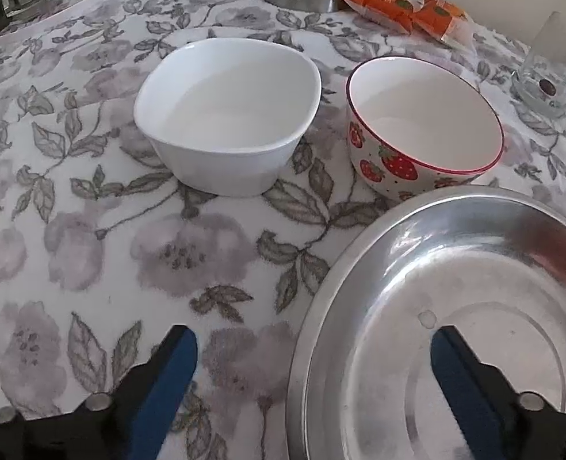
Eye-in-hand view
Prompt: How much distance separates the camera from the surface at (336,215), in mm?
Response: 233 mm

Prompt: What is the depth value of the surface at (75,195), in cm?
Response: 22.9 cm

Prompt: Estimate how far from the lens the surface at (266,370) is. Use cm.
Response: 18.4 cm

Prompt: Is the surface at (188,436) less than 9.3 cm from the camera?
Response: no

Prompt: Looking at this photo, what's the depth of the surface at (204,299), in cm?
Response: 20.1 cm

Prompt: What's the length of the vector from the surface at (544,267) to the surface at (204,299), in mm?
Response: 216 mm

